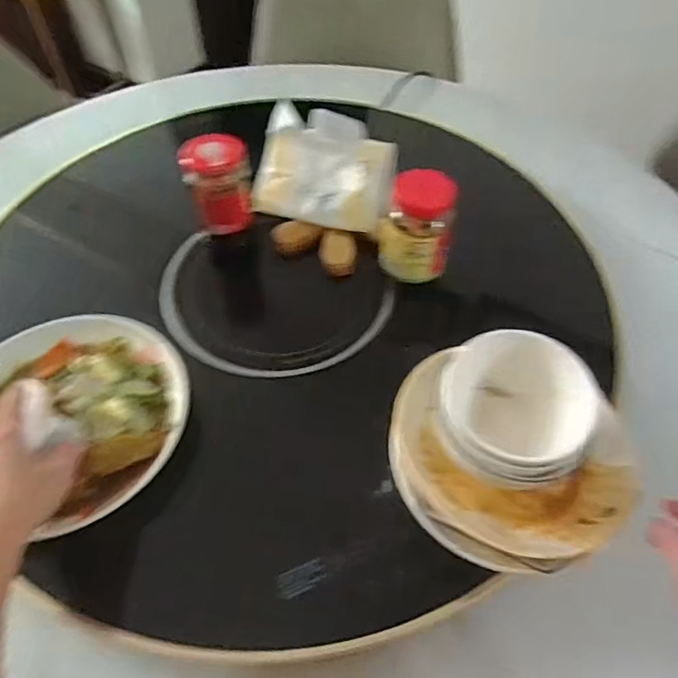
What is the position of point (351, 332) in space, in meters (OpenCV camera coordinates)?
(0.016, -0.008, 0.666)

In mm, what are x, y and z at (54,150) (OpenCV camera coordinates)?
(-497, -329, 959)

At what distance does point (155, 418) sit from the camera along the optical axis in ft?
1.762

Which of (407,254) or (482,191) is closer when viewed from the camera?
(407,254)

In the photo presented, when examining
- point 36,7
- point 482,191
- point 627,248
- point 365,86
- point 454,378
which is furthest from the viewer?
point 36,7

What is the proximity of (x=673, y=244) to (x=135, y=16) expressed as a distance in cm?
218.6

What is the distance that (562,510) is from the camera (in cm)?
46.7

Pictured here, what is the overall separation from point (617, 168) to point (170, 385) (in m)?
0.785

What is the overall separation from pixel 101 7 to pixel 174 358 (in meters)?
2.156

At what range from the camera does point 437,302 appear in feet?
3.263

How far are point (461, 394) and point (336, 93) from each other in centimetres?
77.2

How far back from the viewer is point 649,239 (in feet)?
2.588

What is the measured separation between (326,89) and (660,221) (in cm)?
62.6

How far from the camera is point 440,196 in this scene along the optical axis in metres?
0.586

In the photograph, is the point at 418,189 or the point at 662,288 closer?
the point at 418,189

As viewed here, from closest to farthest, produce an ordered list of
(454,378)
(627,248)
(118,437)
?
(454,378) → (118,437) → (627,248)

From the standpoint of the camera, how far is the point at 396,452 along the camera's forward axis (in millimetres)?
483

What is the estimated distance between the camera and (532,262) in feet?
2.982

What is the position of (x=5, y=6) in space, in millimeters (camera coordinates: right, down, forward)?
(-1220, -1217, 2009)

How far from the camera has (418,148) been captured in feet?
3.183

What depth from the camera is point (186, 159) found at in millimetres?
596

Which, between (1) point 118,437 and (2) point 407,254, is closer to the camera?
(1) point 118,437

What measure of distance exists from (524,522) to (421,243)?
11.99 inches
